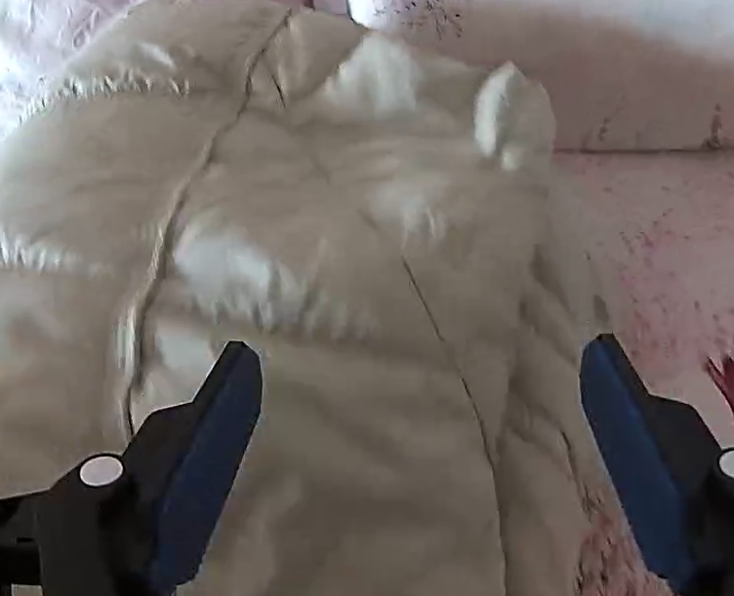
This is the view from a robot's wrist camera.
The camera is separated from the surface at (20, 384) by 13.4 cm.
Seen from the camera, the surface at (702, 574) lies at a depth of 6.1 cm.
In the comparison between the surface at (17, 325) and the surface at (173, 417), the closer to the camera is the surface at (173, 417).
